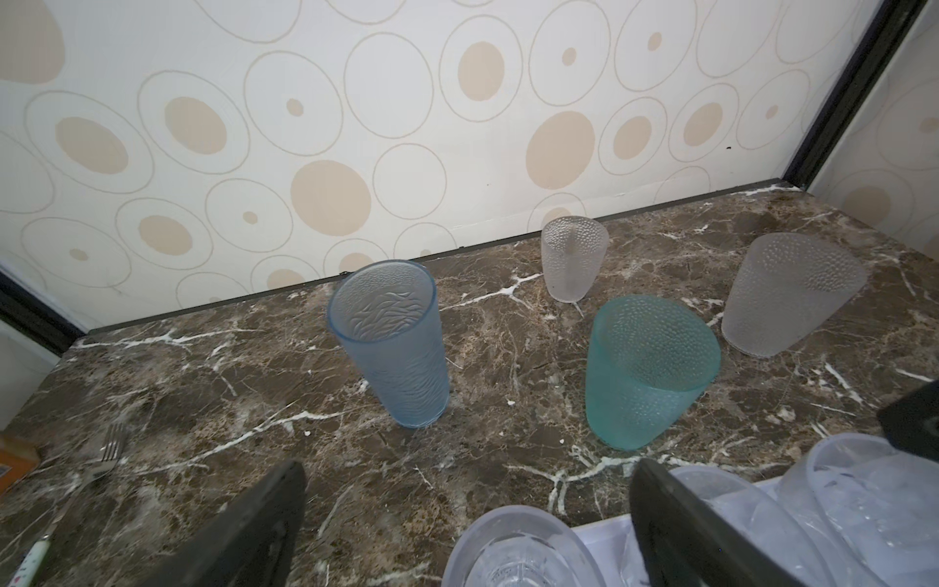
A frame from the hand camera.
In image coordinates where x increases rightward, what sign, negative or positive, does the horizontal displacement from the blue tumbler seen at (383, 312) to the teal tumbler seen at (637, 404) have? Positive.
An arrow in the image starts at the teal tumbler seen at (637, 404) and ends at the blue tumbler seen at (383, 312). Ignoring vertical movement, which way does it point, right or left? Left.
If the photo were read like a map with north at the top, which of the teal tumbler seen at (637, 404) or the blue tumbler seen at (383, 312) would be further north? The blue tumbler.
